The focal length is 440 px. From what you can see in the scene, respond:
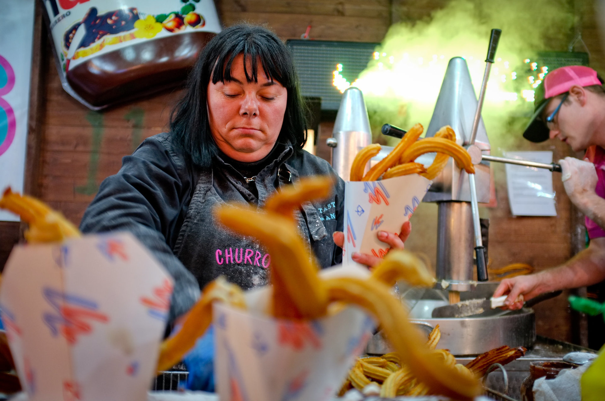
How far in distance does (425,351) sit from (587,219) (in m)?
2.19

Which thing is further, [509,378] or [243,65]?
[509,378]

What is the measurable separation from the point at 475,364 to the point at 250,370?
3.01 feet

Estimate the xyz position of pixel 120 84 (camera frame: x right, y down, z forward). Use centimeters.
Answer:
(-110, -70, 264)

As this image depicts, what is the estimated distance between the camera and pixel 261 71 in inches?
45.1

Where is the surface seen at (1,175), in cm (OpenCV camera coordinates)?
(-189, -16, 273)

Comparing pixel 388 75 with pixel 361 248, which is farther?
pixel 388 75

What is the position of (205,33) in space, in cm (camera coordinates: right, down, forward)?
(-59, -102, 267)

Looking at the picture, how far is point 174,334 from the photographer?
46 centimetres

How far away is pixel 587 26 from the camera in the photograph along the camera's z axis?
2941mm

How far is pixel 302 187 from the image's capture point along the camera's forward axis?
377 millimetres

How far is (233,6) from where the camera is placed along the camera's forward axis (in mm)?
2875

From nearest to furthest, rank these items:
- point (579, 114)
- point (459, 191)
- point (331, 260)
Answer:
point (331, 260), point (459, 191), point (579, 114)

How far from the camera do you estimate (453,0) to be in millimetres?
2891

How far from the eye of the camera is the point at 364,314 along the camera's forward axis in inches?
15.5

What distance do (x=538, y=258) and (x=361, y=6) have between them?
2.04 metres

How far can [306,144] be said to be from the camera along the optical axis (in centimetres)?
256

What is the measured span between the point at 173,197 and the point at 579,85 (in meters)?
1.92

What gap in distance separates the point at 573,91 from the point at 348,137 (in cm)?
110

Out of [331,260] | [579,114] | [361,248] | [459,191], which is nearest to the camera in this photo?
[361,248]

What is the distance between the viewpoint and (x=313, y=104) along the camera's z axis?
2.55 m

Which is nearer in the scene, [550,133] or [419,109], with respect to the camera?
[550,133]

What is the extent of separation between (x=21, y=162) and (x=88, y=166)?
0.39 m
